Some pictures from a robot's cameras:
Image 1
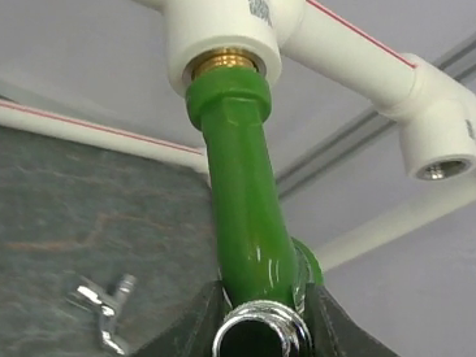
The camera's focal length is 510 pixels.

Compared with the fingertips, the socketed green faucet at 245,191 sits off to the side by 6 mm to the left.
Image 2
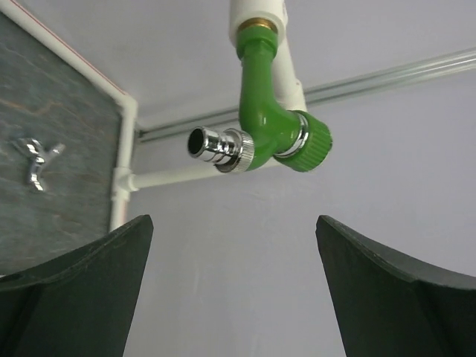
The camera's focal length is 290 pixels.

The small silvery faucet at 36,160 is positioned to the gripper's left.
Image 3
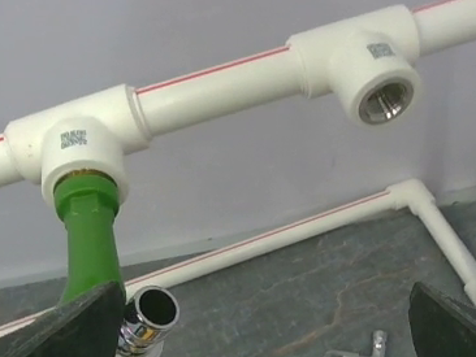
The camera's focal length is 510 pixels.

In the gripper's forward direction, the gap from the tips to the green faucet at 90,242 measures 43 mm.
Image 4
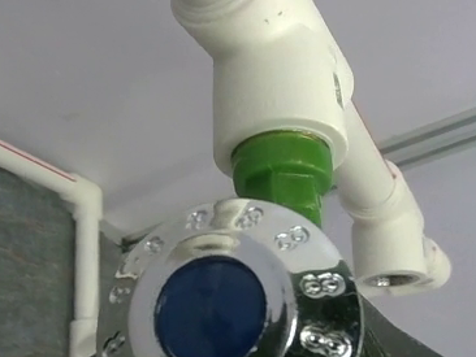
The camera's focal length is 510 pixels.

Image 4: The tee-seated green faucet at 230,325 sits 65 mm from the camera.
